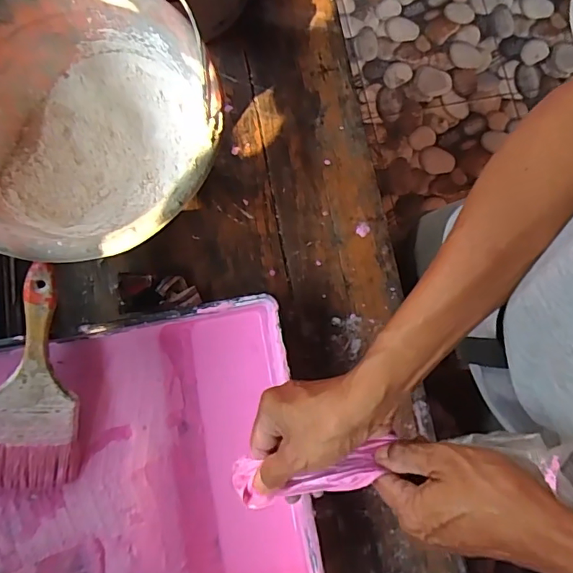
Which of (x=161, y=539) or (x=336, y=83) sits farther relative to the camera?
(x=336, y=83)

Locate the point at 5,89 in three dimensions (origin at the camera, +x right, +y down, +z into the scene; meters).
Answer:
(-0.270, -0.189, 0.438)

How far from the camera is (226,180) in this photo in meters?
0.538

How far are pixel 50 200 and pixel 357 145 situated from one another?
335 millimetres

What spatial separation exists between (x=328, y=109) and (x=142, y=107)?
0.211 m

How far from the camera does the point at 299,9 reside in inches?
22.14

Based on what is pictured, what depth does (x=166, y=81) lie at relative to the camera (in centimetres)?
44.9

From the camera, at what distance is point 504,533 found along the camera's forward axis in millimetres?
289

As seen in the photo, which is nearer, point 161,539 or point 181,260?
point 161,539

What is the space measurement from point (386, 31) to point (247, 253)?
115.0cm

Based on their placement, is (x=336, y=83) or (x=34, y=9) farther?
(x=336, y=83)

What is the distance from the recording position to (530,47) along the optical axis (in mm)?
1394

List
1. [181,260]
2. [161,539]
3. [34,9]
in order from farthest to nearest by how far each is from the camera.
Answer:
[181,260], [161,539], [34,9]

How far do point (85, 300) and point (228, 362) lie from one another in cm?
16.9

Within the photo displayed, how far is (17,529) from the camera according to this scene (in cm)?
43.4

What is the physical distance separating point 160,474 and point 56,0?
17.24 inches

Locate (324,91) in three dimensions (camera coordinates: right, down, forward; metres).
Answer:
(0.044, -0.229, 0.551)

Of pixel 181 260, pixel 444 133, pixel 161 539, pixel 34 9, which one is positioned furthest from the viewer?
pixel 444 133

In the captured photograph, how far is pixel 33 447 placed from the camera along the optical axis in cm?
41.9

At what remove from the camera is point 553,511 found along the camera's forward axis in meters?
0.281

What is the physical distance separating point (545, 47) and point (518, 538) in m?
1.537

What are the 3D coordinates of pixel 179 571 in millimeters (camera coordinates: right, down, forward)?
(-98, 255, 454)

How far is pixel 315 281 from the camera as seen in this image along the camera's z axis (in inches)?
20.83
